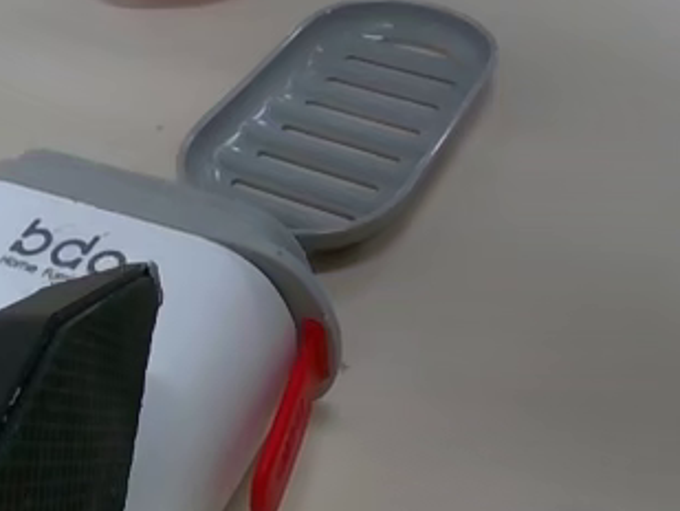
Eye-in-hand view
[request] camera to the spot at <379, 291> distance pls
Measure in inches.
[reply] 6.5 in.
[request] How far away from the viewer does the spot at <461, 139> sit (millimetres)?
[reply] 199 mm.
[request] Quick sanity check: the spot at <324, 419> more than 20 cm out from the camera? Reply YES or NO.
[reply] NO.
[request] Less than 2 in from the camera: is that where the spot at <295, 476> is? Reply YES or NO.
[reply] NO.
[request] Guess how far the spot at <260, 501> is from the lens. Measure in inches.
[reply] 4.9 in.
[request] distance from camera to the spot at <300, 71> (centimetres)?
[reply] 22.3 cm.
